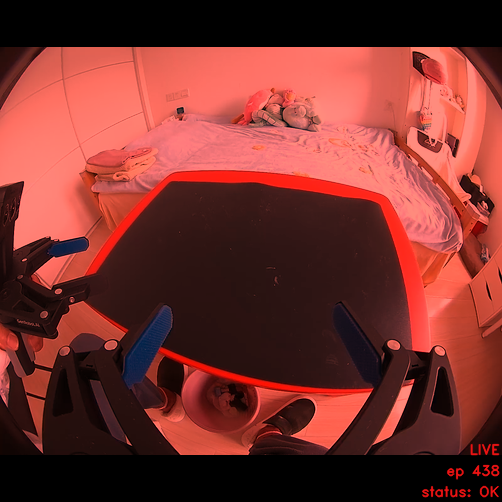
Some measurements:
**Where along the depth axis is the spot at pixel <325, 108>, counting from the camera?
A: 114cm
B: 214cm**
A

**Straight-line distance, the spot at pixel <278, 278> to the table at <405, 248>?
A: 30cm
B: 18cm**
A

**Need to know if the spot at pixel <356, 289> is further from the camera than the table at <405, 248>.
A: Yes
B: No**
B

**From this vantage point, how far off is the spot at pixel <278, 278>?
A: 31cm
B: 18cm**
A

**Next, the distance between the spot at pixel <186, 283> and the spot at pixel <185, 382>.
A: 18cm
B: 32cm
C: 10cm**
B

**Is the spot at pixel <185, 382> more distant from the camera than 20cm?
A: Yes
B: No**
A

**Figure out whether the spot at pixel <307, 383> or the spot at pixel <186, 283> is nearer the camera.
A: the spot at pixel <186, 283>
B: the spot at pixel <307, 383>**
B

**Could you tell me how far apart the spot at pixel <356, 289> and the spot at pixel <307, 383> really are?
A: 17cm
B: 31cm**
A

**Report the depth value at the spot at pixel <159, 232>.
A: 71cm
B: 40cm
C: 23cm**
B

